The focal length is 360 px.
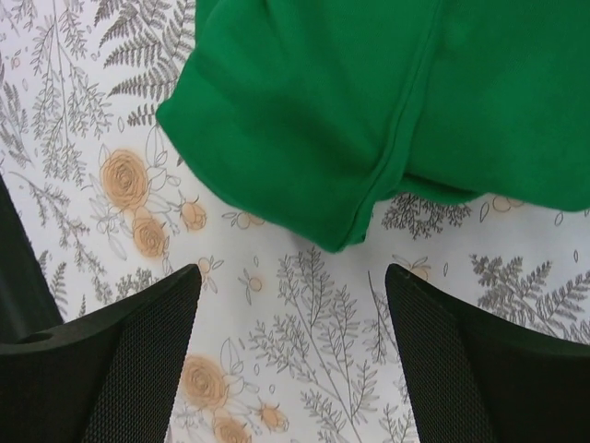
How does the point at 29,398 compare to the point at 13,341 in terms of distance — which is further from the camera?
the point at 13,341

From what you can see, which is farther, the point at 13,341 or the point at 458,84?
the point at 13,341

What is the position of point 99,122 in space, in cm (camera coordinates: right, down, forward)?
(-13.0, -6.9, 23.8)

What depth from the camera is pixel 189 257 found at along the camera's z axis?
0.763ft

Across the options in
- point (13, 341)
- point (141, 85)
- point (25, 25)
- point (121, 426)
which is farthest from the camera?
point (13, 341)

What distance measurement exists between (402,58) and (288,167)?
0.056 metres

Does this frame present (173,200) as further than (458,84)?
Yes

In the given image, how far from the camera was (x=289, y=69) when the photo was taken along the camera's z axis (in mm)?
129

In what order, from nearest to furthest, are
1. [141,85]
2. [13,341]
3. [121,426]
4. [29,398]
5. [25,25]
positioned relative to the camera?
1. [29,398]
2. [121,426]
3. [141,85]
4. [25,25]
5. [13,341]

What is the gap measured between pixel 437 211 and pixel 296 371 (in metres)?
0.126

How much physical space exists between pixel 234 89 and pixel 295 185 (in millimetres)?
43

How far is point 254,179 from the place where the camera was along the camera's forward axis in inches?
5.60

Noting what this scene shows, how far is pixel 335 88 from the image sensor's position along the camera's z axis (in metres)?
0.129

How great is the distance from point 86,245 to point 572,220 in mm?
295

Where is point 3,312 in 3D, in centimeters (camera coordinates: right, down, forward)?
(-25.5, 7.6, 31.2)

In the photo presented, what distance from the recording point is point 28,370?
0.181ft

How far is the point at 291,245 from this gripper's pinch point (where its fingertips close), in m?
0.058

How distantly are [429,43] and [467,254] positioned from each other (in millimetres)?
99

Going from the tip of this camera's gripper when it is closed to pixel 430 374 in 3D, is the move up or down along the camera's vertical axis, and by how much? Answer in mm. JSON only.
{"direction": "down", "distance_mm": 23}

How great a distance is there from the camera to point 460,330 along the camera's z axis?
83 mm

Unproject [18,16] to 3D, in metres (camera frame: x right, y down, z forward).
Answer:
(-0.189, -0.143, 0.246)

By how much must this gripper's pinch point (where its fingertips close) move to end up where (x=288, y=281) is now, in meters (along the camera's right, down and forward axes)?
(-0.003, 0.013, 0.062)

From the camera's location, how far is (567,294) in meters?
0.163

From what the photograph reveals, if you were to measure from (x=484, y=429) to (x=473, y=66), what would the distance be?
0.113 m

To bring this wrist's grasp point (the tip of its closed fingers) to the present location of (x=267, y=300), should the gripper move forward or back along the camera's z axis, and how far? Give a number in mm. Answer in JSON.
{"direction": "forward", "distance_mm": 69}

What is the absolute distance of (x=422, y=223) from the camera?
0.180m

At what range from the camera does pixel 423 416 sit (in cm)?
10.7
